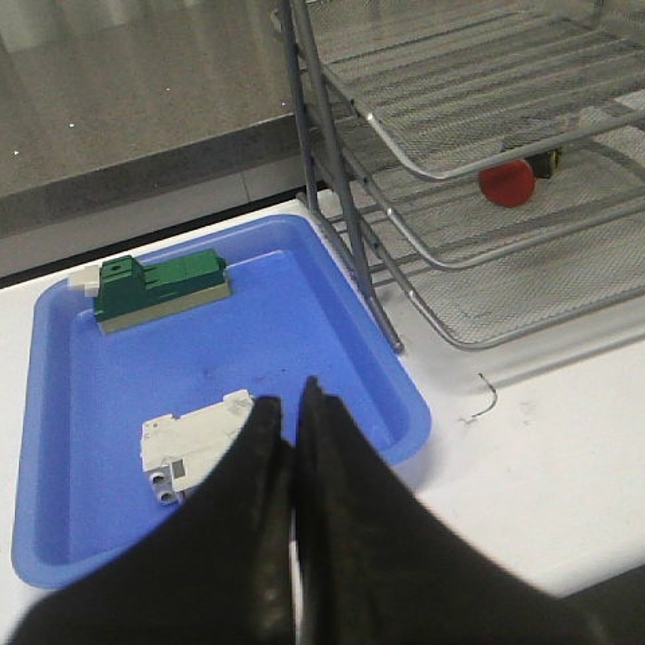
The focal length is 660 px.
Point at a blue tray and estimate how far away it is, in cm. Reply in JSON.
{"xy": [292, 323], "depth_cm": 54.5}
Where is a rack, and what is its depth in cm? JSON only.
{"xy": [421, 94], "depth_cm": 49.3}
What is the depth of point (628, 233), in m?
0.559
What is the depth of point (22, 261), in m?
0.680
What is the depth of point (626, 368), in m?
0.442
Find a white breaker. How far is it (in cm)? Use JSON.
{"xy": [182, 446], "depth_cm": 41.1}
